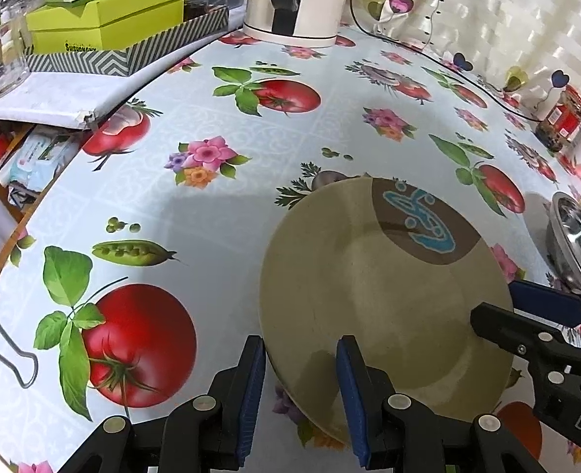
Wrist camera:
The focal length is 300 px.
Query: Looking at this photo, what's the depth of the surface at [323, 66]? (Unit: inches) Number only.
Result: 13.1
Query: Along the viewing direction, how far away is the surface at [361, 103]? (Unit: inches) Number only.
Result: 11.4
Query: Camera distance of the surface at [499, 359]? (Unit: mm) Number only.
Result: 126
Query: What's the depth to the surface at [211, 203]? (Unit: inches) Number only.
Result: 7.4
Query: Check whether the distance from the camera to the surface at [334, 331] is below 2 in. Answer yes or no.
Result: no
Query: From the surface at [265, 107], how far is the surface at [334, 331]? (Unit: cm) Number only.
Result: 21.0
